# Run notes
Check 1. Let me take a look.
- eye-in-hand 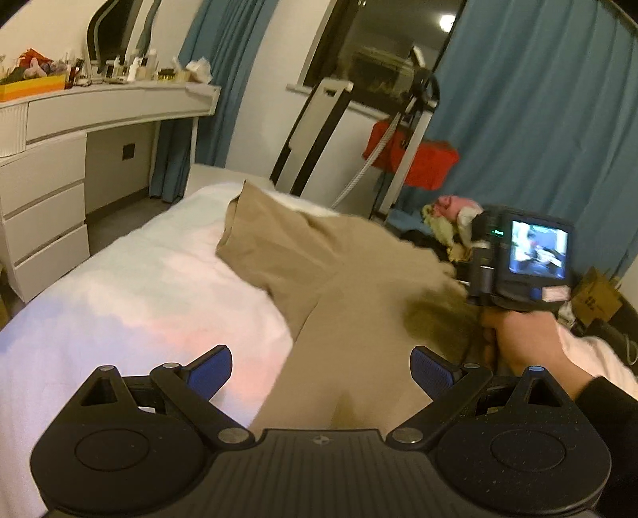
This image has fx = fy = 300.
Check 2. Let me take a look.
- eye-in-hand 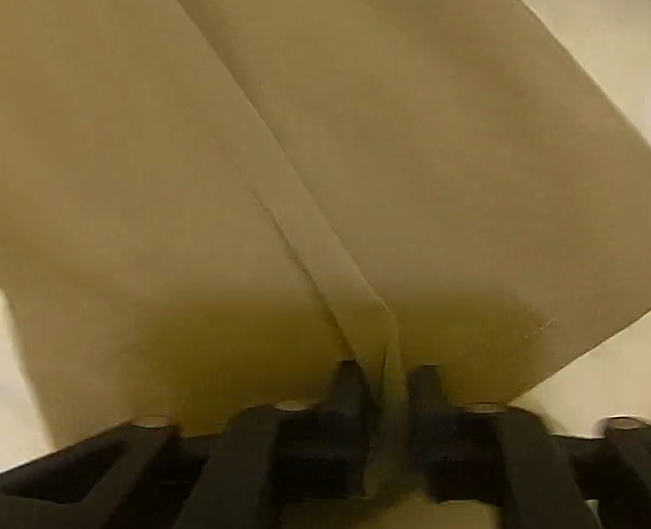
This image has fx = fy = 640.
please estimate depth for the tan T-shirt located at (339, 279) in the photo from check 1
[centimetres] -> About 34.6 centimeters from the camera.
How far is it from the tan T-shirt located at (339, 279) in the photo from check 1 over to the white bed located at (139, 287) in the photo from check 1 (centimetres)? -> About 22.1 centimeters apart.
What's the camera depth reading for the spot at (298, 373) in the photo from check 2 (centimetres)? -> 16.2 centimeters from the camera.
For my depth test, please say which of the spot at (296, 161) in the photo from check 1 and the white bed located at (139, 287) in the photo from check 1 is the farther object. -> The spot at (296, 161) in the photo from check 1 sits farther back.
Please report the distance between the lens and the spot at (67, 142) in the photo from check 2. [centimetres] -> 18.8 centimeters, roughly.
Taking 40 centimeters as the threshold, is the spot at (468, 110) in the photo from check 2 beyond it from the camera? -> No
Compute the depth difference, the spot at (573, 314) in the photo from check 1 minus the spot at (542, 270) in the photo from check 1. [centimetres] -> Roughly 88.0 centimeters farther from the camera.
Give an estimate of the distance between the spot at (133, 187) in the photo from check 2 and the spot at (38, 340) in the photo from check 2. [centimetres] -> Around 5.9 centimeters.
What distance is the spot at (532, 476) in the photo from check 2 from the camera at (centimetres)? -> Maybe 8.0 centimeters.
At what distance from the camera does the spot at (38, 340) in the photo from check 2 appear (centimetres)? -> The spot at (38, 340) in the photo from check 2 sits about 18.8 centimeters away.
